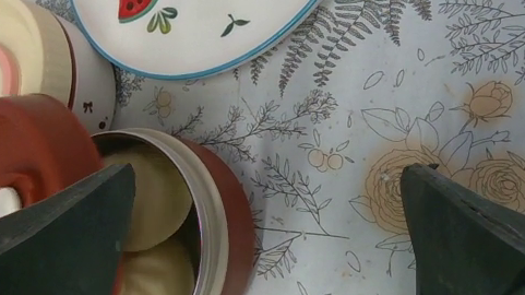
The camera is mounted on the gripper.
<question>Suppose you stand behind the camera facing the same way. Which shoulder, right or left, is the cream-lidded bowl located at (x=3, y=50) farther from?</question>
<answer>Right</answer>
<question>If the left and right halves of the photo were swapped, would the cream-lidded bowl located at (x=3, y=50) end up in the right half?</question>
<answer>Yes</answer>
